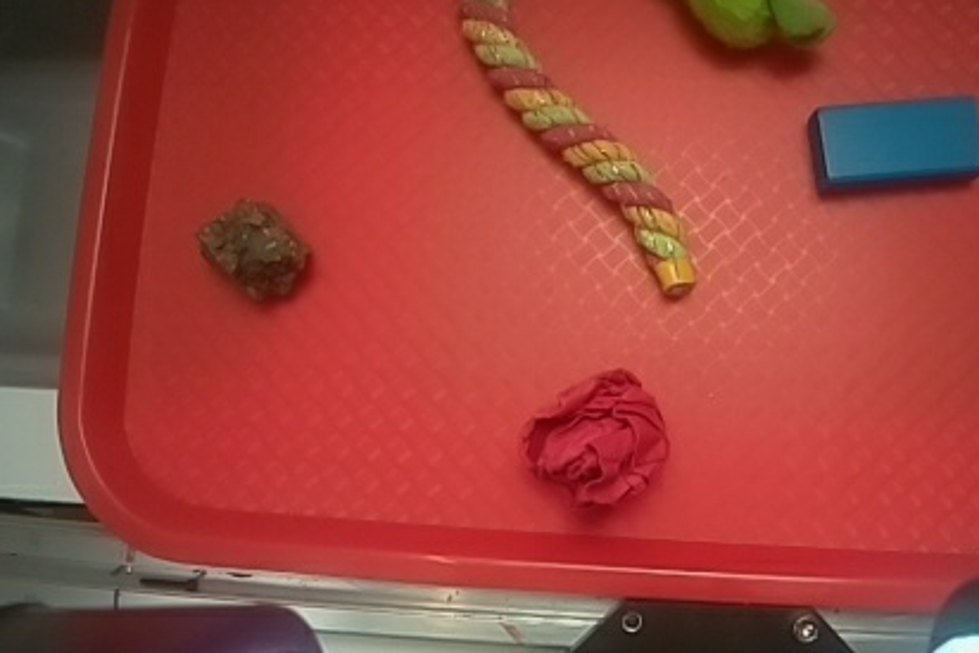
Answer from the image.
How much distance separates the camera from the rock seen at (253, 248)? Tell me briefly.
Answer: Relative to the camera, the rock seen at (253, 248) sits at a depth of 0.277m.
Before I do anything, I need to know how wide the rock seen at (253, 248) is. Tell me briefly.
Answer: Side to side, the width of the rock seen at (253, 248) is about 0.038m.
